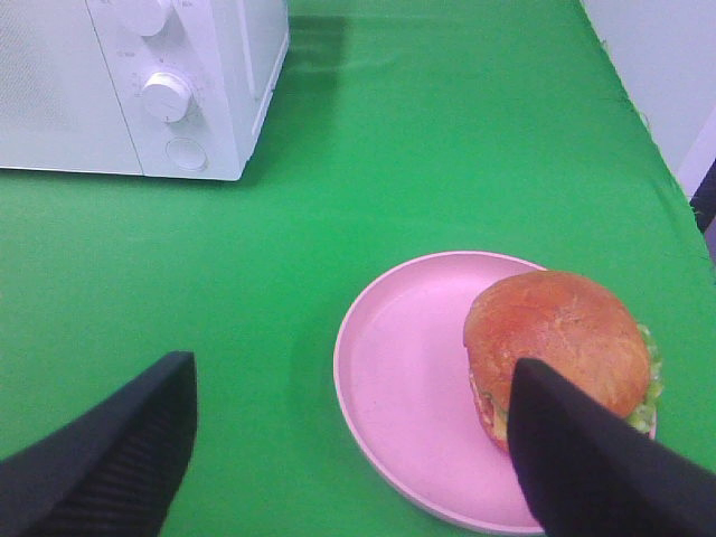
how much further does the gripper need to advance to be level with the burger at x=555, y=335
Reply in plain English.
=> The remaining forward travel before the fingers are even with the burger at x=555, y=335 is 16.0cm.
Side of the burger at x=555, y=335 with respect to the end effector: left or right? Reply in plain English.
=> Compared with the jaws, the burger at x=555, y=335 is off to the right.
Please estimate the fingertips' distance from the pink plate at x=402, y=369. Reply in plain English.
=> The Euclidean distance from the gripper fingertips to the pink plate at x=402, y=369 is 29.1cm.
